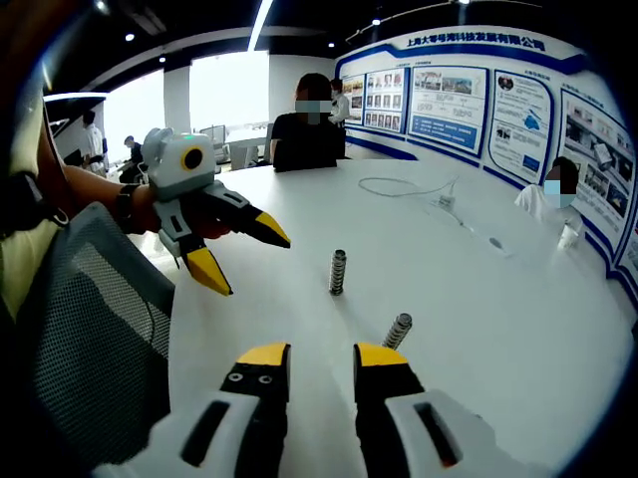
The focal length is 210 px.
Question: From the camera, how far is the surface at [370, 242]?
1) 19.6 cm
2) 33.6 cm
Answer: 2) 33.6 cm

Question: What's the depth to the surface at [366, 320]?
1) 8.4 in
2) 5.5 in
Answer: 1) 8.4 in

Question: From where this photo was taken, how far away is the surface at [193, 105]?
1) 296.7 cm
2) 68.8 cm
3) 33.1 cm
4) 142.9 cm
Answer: 1) 296.7 cm

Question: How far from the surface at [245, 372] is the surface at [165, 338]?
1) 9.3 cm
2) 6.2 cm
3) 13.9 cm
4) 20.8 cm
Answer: 4) 20.8 cm

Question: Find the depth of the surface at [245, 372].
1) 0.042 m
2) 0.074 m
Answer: 2) 0.074 m

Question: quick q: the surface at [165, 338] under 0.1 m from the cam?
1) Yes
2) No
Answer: 2) No

